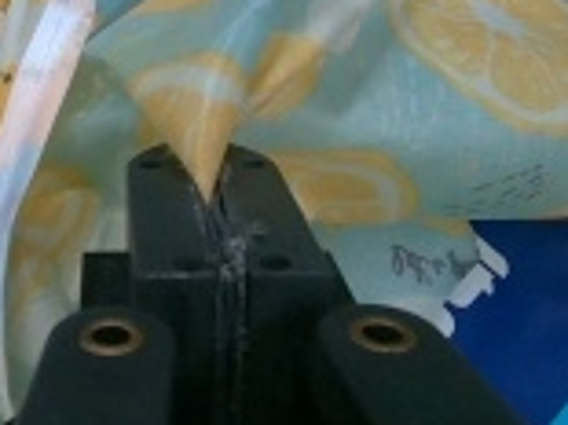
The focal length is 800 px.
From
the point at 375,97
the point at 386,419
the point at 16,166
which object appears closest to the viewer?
the point at 386,419

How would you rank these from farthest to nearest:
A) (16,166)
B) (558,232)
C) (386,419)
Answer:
(558,232), (16,166), (386,419)

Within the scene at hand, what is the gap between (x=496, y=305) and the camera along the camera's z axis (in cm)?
17.9

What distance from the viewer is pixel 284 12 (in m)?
0.119

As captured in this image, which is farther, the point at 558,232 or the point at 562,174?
the point at 558,232

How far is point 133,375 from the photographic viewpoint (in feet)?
0.218

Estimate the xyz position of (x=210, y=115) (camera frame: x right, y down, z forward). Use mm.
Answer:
(-10, -13, 107)

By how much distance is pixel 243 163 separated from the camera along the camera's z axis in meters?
0.110

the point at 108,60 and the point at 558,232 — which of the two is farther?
the point at 558,232

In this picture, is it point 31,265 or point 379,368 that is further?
point 31,265

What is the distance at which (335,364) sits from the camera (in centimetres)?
7.0

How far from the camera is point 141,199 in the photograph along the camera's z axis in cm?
9.6

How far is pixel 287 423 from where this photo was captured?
0.274 feet

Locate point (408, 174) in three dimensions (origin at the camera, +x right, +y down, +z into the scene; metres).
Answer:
(0.021, -0.007, 0.145)

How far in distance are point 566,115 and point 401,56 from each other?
1.23 inches

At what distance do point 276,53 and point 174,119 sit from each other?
20mm

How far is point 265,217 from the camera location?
9.2cm

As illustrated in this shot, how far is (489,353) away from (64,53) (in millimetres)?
108

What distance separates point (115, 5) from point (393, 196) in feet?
0.199

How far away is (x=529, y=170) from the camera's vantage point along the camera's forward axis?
0.149 meters

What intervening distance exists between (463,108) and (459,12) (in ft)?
0.072

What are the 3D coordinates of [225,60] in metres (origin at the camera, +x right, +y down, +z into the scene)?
(-0.008, -0.021, 0.110)

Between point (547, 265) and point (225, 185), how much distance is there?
0.106 m
